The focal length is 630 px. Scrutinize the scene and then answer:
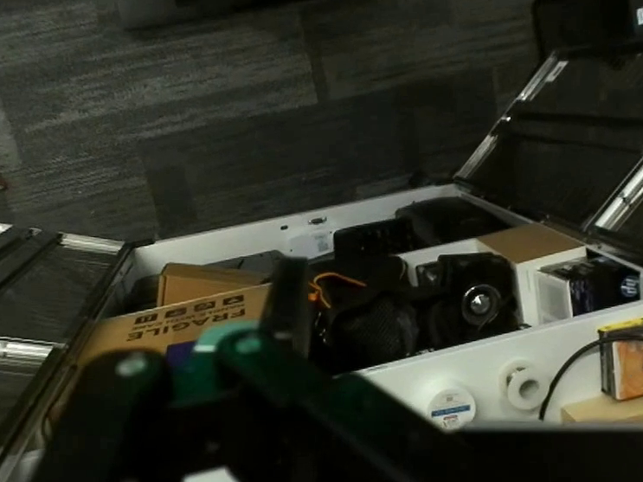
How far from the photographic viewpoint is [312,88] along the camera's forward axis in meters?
1.25

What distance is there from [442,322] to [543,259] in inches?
5.96

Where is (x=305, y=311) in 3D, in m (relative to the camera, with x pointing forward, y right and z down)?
(0.134, -0.003, 0.015)

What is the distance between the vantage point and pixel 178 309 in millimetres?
891

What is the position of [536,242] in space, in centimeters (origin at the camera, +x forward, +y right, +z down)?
(82.3, 28.4, 0.2)

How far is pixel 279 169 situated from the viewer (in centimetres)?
126.5

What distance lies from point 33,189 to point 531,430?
1.28 metres

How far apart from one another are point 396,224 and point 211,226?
0.41 meters

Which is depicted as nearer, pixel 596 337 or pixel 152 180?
pixel 596 337

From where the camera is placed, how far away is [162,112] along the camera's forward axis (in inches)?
48.40

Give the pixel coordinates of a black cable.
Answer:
[560,373]

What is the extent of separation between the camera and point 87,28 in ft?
3.91

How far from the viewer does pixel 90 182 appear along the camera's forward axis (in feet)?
4.07

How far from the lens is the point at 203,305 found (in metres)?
0.89

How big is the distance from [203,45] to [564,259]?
787mm

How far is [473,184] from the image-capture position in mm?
1081

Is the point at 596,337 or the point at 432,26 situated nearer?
the point at 596,337

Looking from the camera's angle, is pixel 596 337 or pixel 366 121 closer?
pixel 596 337
